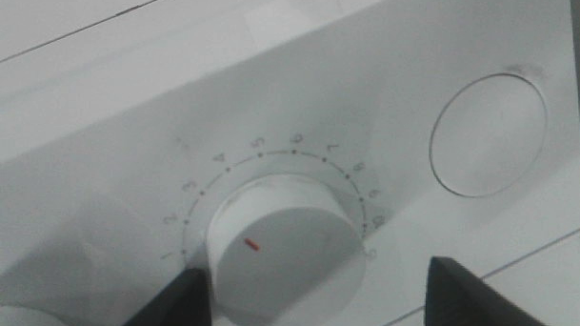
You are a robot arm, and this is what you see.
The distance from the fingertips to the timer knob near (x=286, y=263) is 2 centimeters.
